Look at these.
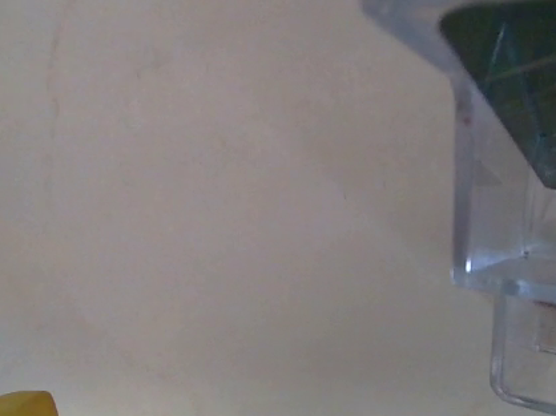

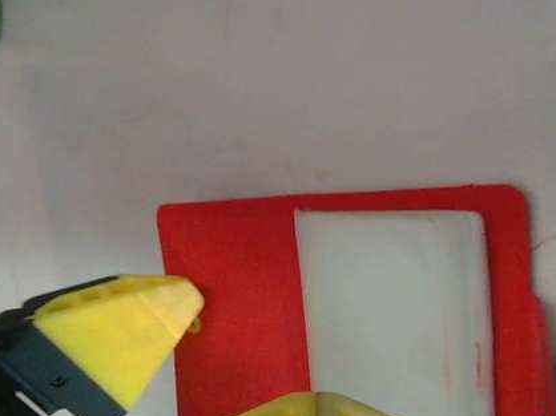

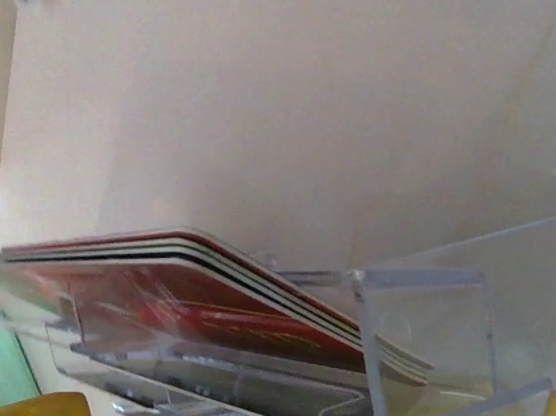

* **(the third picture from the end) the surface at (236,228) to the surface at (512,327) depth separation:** 1.6 inches
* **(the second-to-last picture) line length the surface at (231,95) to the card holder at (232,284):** 3.2 inches
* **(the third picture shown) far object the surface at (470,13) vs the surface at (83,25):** the surface at (83,25)
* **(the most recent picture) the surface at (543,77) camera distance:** 5.3 inches
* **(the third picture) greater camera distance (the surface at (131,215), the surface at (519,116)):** the surface at (131,215)
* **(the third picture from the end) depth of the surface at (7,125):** 8.0 inches
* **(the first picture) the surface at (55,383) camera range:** 8.5 inches
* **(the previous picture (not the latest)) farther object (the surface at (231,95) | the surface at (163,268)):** the surface at (163,268)
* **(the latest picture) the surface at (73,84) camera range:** 14.5 inches
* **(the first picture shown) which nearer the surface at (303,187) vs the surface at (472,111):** the surface at (472,111)
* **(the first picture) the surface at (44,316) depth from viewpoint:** 8.3 inches
